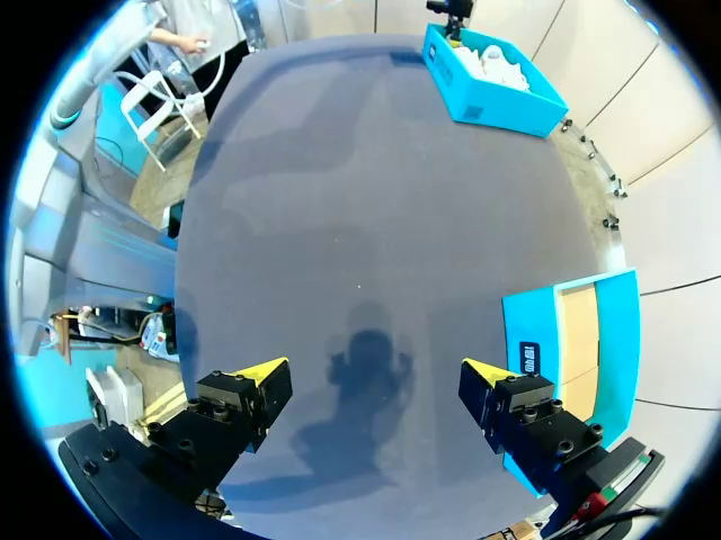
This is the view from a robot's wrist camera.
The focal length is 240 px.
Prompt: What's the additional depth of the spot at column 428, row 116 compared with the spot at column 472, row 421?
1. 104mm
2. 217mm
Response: 1

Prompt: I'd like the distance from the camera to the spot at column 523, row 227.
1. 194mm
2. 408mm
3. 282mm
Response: 2

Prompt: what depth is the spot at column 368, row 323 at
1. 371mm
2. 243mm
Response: 1

